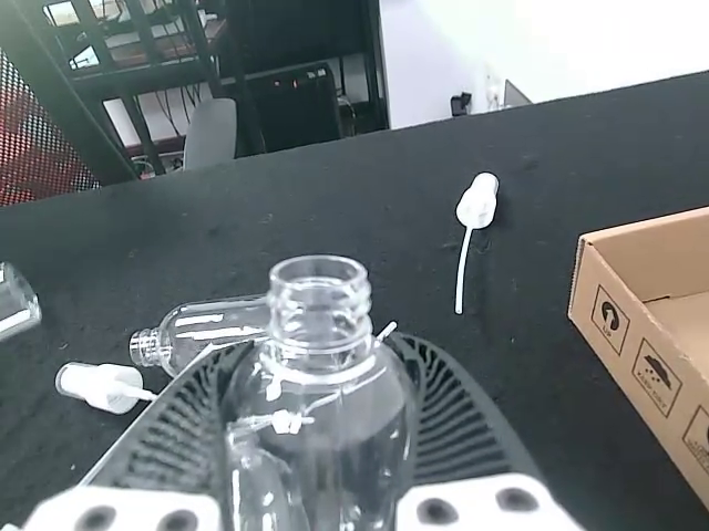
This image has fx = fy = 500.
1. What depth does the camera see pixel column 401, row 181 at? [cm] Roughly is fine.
33 cm
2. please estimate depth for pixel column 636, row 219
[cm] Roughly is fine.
27 cm
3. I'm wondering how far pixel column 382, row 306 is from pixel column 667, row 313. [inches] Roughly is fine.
5 in
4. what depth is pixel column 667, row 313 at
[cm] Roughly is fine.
22 cm
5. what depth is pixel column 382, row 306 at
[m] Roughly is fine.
0.26 m
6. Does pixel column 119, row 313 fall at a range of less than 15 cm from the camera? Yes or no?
no
